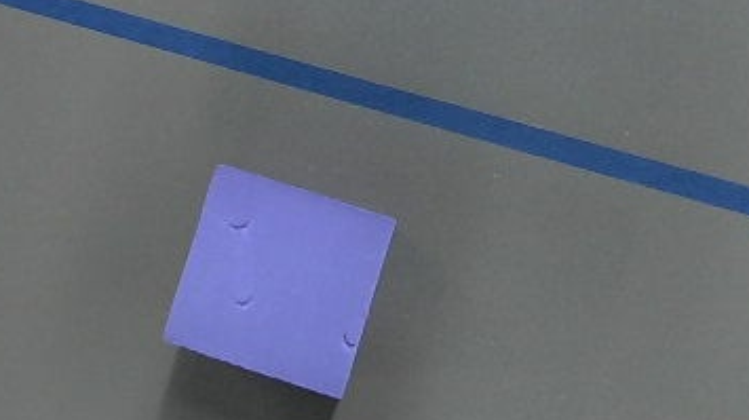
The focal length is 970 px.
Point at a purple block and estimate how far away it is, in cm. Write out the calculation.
Position in the image: (277, 288)
Edges: (190, 253), (368, 308)
Span in the image = sqrt((368 - 190)^2 + (308 - 253)^2) = 186 px
Real span: about 6.0 cm
Depth = focal length * real span / span in the image = 970 * 6.0 / 186 = 31.3 cm
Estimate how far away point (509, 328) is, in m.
0.364
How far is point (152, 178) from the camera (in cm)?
38.3
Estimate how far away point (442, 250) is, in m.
0.368
